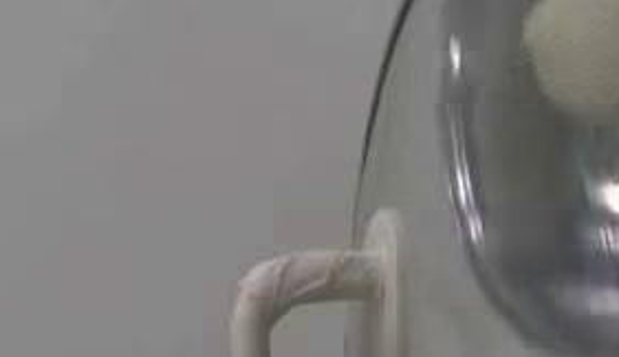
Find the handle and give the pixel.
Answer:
[274,311]

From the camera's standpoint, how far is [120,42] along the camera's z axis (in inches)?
22.19

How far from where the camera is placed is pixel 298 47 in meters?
0.593

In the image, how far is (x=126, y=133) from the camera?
0.558 meters

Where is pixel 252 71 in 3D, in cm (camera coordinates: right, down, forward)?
(-4.7, -8.4, 58.3)

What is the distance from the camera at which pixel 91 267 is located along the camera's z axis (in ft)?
1.775

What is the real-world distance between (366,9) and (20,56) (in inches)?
10.95

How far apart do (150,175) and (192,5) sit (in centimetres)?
13.9

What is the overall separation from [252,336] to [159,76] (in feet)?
1.302

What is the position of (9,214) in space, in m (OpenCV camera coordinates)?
(-0.231, 0.027, 0.532)

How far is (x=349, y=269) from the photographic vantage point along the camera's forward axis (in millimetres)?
226

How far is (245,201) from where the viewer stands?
0.572m

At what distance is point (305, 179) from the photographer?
0.584 meters

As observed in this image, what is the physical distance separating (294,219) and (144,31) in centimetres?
18.9

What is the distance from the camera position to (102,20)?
563 mm

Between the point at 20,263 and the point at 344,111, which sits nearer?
the point at 20,263
